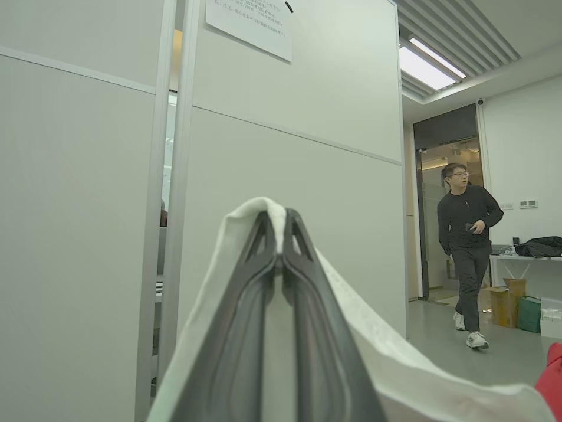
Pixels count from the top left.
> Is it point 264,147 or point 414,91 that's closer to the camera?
Point 264,147.
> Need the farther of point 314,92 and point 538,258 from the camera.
Point 538,258.
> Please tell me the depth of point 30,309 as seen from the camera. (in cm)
Approx. 49.6 centimeters.
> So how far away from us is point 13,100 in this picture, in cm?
Approx. 48.7 centimeters.
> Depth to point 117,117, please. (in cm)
Approx. 59.5 centimeters.
